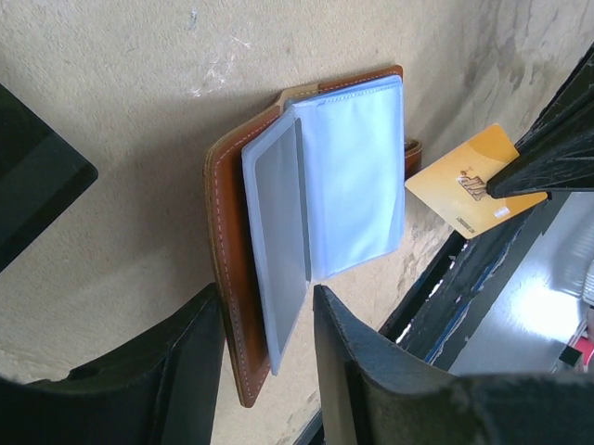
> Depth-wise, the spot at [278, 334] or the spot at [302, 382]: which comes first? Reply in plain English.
I'd say the spot at [278, 334].
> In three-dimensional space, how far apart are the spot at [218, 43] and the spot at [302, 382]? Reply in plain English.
Somewhere around 0.204 m.
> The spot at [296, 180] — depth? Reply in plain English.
Roughly 0.179 m.
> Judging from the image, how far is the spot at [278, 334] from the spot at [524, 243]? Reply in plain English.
Around 0.342 m, point to point.
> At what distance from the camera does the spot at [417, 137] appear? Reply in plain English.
It's about 0.248 m away.
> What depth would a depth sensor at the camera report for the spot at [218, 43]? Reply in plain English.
Close to 0.150 m.
